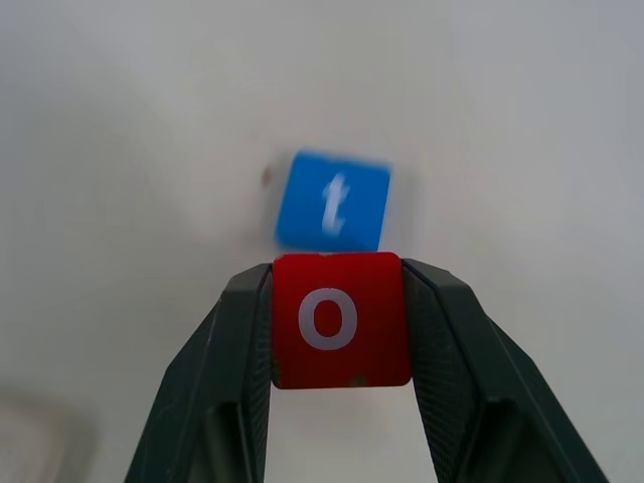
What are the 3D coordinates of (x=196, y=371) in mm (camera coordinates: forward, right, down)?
(63, -19, 21)

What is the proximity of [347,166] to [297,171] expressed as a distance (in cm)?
1.7

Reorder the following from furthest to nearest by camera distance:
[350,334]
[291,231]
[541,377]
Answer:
[291,231] → [350,334] → [541,377]

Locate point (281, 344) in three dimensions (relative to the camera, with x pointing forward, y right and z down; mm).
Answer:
(93, -8, 24)

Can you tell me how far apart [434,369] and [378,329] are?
0.068 ft

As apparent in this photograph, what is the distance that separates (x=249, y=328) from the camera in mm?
68

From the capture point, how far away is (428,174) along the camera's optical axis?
0.143 metres

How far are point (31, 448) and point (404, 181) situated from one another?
5.85 inches

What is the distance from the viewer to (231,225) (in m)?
0.142

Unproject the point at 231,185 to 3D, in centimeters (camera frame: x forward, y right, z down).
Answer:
(14.7, -3.1, -2.1)

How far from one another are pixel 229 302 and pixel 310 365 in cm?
2.9

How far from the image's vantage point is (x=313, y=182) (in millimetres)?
132

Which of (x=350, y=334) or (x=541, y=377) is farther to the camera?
(x=350, y=334)

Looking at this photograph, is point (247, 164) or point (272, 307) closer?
point (272, 307)

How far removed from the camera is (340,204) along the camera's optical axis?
130 mm

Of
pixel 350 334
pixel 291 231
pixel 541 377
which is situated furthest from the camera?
pixel 291 231

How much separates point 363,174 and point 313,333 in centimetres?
6.1

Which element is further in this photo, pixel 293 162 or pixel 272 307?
pixel 293 162

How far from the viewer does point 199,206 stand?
14.5 cm

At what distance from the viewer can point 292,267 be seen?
0.096m

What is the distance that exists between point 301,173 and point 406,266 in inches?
2.19

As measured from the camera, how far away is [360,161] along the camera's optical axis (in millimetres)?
146

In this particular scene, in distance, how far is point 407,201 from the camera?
141mm
